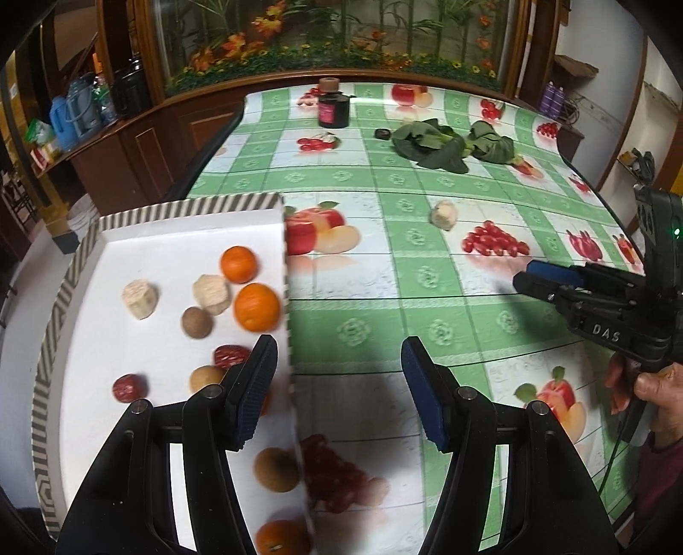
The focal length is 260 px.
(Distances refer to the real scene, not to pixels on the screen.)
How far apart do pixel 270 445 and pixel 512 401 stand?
6.82 inches

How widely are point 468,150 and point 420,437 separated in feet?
1.347

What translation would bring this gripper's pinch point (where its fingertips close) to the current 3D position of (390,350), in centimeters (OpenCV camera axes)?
(3.7, 1.6, 5.1)

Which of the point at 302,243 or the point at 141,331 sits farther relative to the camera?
the point at 302,243

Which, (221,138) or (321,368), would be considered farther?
(221,138)

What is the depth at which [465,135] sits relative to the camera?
17.02 inches

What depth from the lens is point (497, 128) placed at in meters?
0.454

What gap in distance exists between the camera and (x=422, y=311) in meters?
0.201

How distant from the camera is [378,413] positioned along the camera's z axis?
15.3 cm

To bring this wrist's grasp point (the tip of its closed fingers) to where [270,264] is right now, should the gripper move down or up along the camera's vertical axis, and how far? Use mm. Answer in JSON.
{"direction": "up", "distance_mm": 47}

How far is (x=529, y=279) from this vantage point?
0.555 ft

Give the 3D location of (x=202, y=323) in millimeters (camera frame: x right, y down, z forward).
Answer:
(-97, 32, 169)

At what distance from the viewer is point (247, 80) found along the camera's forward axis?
85.0 centimetres

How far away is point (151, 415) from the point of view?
0.060 metres

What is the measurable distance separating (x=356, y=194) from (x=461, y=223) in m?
0.123

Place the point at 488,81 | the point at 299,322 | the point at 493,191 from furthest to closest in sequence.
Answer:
the point at 488,81, the point at 493,191, the point at 299,322

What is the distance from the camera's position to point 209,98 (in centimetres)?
88.4

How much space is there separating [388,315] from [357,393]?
66mm

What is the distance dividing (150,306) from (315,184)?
0.222m

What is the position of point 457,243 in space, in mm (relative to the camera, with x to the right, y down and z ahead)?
(120, -37, 246)

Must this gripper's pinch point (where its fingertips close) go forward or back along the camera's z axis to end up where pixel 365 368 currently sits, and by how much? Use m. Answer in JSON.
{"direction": "forward", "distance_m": 0.042}

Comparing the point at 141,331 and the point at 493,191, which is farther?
the point at 493,191

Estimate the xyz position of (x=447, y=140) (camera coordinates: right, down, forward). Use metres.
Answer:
(0.164, -0.210, 0.334)

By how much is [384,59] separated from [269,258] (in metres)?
1.229

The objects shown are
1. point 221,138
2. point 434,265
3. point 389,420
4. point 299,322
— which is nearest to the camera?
point 389,420

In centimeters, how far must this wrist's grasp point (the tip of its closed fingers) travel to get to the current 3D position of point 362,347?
5.7

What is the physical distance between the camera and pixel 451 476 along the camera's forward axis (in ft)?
0.152
